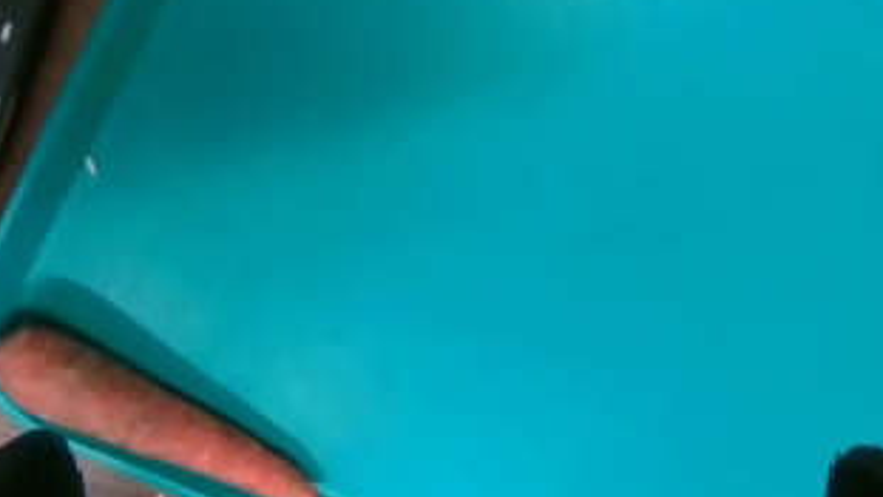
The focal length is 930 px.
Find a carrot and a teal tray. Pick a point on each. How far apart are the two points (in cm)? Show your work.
Carrot: at (61, 376), depth ≈ 30.6 cm
Teal tray: at (614, 197), depth ≈ 33.1 cm
Gap across the image ≈ 19.7 cm
Depth gap = 33.1 − 30.6 = 2.5 cm
Total distance = √(gap across the image² + depth gap²) = √(19.7² + 2.5²) = 19.9 cm
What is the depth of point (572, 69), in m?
0.315
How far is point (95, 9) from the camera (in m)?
0.297
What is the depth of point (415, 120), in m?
0.315
